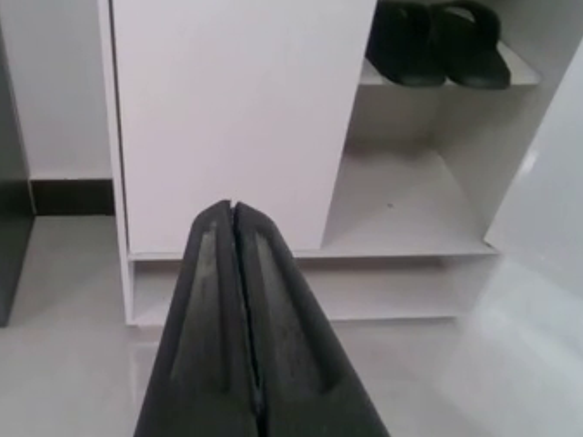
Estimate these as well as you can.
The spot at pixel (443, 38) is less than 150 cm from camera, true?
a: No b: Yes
b
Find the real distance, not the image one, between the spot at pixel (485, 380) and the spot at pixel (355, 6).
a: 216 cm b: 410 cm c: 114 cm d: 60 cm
d
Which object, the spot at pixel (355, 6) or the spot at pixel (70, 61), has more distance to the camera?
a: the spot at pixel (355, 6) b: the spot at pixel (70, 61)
b
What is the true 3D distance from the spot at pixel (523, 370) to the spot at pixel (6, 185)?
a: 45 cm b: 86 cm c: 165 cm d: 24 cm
b
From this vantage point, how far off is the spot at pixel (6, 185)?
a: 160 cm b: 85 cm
b
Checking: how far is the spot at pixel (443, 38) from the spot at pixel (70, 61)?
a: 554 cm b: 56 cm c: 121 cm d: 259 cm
b
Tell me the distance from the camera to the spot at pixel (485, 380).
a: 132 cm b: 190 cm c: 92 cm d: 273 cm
c
